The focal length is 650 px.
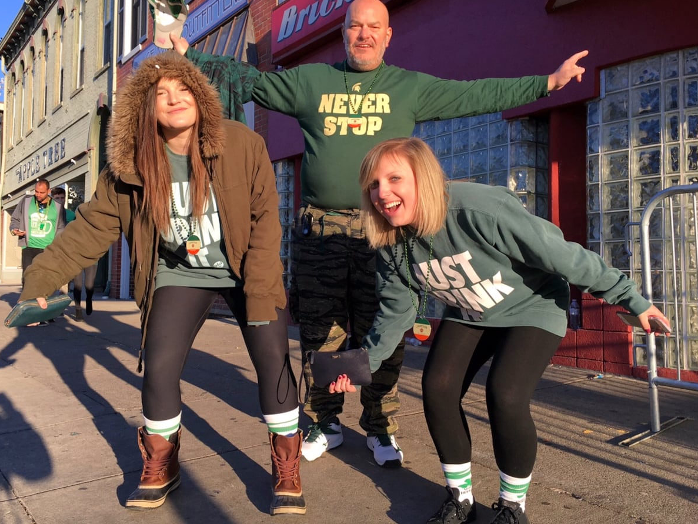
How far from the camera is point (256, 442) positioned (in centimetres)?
366

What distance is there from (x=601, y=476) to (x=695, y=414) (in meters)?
1.42

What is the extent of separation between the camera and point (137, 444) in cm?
357

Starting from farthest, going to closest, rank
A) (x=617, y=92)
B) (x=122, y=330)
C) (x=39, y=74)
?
1. (x=39, y=74)
2. (x=122, y=330)
3. (x=617, y=92)

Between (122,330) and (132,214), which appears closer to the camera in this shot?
(132,214)

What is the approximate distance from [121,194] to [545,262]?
5.98 feet

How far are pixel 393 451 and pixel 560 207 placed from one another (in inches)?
140

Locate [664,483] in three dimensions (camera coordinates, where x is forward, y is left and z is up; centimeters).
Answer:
(295, -140, -98)

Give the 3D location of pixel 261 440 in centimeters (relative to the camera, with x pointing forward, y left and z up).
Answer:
(370, 49, -101)

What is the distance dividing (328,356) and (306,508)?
2.32 feet

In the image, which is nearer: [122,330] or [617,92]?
[617,92]

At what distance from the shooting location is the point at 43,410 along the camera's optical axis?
14.6ft

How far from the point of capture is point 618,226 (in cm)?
556

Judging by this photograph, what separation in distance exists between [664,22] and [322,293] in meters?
3.76

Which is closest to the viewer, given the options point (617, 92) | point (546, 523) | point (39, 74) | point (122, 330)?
point (546, 523)

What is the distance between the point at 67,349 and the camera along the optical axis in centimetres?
696

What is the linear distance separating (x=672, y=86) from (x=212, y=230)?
416 cm

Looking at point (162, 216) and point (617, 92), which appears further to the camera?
point (617, 92)

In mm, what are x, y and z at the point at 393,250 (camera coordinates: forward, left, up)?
(2767, -189, 48)

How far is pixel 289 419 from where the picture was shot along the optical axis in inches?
111

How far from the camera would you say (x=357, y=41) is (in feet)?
10.8

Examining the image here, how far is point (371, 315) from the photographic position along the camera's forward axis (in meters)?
3.32

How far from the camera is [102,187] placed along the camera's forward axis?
288 centimetres
